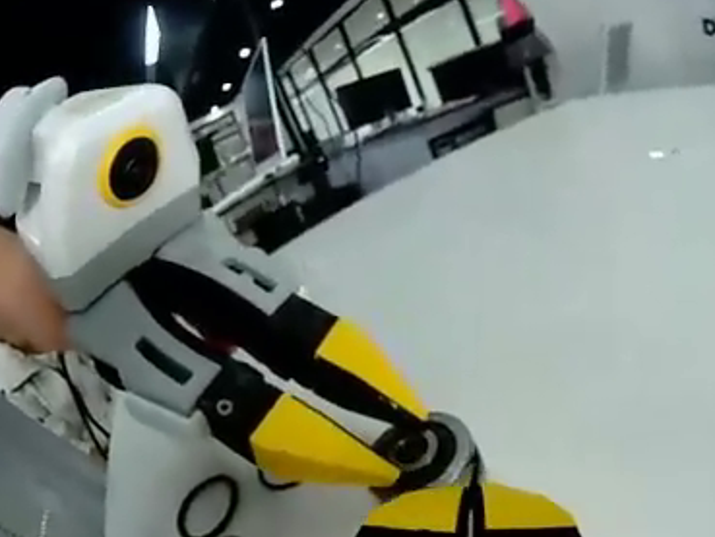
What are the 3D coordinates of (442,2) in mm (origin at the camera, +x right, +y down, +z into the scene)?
(635, -2501, 3216)

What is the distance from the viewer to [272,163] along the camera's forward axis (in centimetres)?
79.3

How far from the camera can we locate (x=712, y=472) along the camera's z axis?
0.269 feet

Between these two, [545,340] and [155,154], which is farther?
[545,340]

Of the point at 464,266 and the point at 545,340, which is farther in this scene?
the point at 464,266

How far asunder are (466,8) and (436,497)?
393.1 centimetres

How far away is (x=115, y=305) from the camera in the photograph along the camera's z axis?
0.133 m

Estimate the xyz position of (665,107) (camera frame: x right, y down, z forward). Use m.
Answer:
(0.523, -0.301, 0.533)

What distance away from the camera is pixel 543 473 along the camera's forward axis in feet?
0.400

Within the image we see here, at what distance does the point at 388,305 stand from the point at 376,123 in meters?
2.540

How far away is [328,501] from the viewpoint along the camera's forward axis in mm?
158

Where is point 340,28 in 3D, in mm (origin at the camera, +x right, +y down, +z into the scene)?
(-370, -2817, 4290)

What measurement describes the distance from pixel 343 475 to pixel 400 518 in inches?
1.68

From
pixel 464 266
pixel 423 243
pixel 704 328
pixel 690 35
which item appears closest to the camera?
pixel 704 328

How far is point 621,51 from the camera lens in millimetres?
1381

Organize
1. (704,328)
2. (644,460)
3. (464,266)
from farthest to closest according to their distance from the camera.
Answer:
(464,266)
(704,328)
(644,460)

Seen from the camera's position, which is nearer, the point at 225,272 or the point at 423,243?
the point at 225,272

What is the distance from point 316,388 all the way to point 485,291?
14.4 cm

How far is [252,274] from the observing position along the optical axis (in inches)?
6.44

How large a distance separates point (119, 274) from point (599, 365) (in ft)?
0.657

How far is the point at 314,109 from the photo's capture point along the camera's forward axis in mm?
5141

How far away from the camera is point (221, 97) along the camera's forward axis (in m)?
4.914

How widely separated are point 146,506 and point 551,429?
0.795 ft
